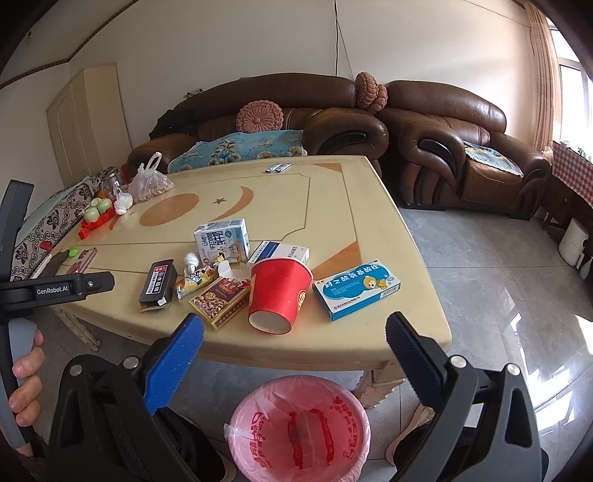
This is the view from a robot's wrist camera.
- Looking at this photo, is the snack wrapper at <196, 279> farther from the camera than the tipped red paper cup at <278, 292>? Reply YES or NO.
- YES
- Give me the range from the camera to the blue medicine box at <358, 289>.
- about 29.4 centimetres
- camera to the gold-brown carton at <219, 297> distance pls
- about 30.4 centimetres
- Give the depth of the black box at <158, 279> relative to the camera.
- about 33.4 centimetres
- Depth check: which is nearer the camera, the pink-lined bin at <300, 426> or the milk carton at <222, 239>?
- the milk carton
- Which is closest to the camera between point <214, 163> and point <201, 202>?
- point <201, 202>
